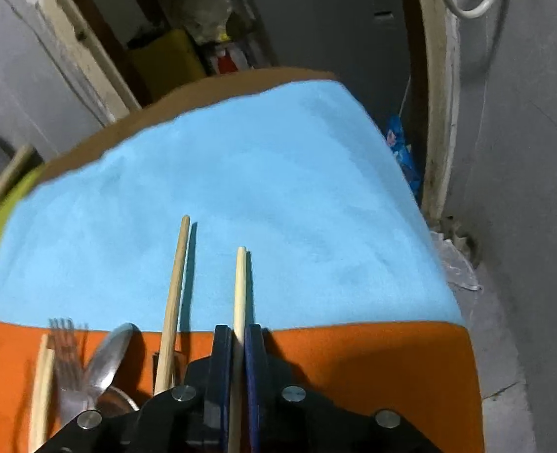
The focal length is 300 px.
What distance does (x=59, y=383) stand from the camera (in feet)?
0.403

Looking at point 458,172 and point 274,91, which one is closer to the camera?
point 274,91

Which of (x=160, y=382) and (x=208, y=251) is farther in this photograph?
(x=208, y=251)

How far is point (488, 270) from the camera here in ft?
2.614

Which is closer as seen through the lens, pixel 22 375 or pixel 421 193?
pixel 22 375

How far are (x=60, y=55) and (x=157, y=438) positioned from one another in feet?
2.088

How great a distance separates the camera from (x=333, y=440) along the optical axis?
0.192ft

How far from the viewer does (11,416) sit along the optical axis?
0.109m

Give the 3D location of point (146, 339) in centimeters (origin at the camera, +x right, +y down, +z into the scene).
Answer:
(-6.2, 5.4, 12.9)

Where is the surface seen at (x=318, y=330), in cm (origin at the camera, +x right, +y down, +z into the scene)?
(1.6, 3.9, 11.2)

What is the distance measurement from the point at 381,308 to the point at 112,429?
0.334 feet

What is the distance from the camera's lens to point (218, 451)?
0.059 meters

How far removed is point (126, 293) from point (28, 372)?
98 millimetres

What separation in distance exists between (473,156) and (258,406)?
0.873 meters

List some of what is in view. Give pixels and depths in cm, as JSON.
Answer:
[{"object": "pale chopstick", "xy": [240, 284], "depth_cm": 12.6}, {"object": "blue cloth", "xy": [236, 172], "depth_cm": 17.5}]

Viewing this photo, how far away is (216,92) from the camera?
25.5 cm

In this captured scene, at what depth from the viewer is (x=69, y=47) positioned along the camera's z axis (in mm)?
395

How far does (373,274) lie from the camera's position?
12.0cm
